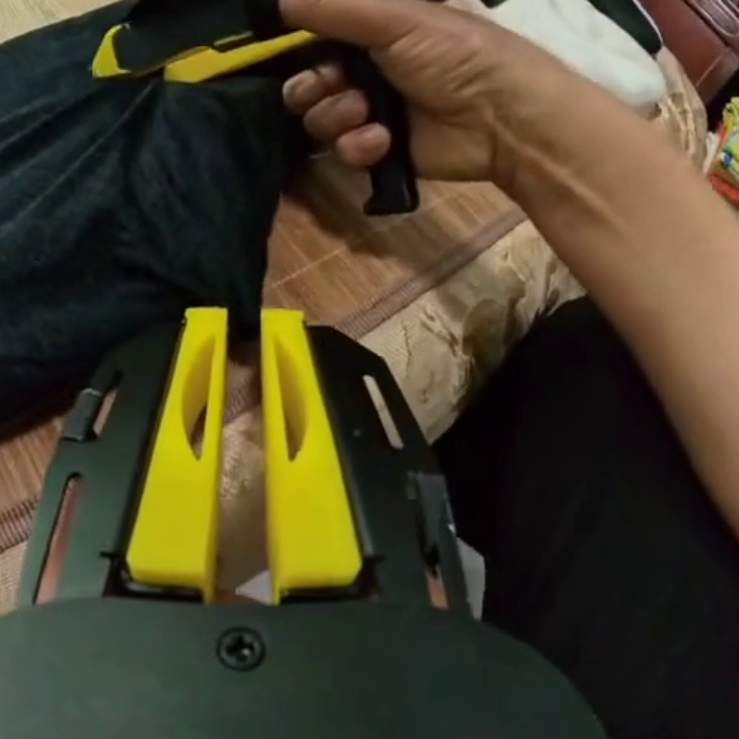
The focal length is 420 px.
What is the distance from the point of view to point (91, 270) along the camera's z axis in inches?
7.11

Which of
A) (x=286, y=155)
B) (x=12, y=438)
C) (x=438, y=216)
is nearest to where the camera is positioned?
(x=12, y=438)

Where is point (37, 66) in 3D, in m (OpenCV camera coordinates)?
(-0.239, -0.236, 0.195)

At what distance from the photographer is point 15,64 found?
0.185 m

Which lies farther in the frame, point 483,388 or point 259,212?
point 483,388

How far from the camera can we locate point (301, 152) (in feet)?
0.875

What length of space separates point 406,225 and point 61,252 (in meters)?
0.251

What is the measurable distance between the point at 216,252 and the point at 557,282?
1.152ft

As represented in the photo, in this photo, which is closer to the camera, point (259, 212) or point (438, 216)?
point (259, 212)

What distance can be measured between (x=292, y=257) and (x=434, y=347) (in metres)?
0.120

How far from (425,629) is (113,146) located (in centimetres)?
27.5

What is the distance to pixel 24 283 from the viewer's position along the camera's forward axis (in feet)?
0.525

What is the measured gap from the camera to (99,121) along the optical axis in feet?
0.670

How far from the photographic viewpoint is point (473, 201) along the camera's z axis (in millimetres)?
369

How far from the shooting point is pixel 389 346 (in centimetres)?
28.8

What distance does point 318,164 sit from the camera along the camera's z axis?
0.311 metres

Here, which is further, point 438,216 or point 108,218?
point 438,216

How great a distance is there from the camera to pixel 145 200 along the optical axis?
0.636 feet

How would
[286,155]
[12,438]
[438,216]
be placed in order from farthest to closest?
[438,216] → [286,155] → [12,438]

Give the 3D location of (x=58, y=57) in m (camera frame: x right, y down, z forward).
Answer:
(-0.228, -0.249, 0.206)

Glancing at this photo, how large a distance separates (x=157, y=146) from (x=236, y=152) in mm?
49

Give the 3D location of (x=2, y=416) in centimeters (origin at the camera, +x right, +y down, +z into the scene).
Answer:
(-18.7, 3.1, 16.1)

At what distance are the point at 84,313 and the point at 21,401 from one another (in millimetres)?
58
